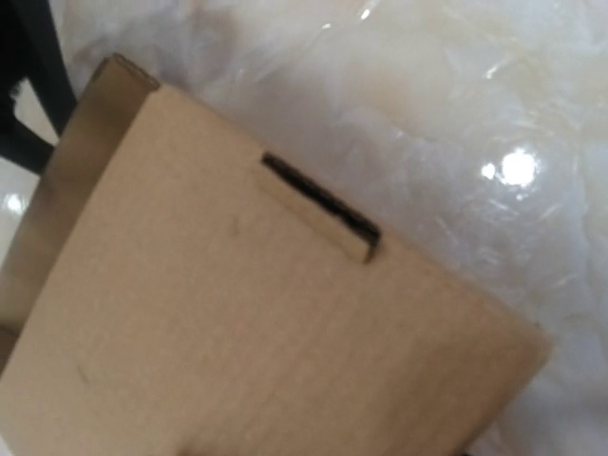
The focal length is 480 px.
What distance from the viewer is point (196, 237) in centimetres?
10.1

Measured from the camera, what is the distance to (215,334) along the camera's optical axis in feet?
0.314

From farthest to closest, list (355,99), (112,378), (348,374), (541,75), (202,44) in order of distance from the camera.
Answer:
(202,44) > (355,99) > (541,75) > (112,378) > (348,374)

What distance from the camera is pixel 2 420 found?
0.400 ft

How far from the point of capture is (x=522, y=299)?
130mm

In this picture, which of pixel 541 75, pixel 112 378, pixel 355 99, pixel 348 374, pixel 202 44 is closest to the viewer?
pixel 348 374

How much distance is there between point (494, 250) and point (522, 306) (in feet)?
0.059

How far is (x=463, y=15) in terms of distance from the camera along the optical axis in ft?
0.487

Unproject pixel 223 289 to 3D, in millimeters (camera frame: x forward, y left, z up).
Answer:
(97, 15, -12)

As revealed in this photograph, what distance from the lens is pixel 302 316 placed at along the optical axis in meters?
0.089

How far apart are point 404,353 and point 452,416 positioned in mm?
14

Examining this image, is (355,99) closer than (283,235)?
No

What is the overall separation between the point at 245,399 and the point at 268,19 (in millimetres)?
145

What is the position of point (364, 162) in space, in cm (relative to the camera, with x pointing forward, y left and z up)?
(15.5, -2.1, 2.1)

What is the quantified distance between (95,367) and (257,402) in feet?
0.145

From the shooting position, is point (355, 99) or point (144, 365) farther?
point (355, 99)

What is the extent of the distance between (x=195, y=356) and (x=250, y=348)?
1.3cm

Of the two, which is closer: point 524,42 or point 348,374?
point 348,374

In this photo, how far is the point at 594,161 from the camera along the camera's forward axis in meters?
0.126

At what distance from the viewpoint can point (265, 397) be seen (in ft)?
0.295

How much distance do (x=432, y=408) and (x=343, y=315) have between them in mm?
23

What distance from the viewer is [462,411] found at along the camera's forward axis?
0.253 ft

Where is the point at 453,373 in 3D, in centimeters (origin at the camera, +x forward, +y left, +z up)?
(7.8, -2.6, -2.5)
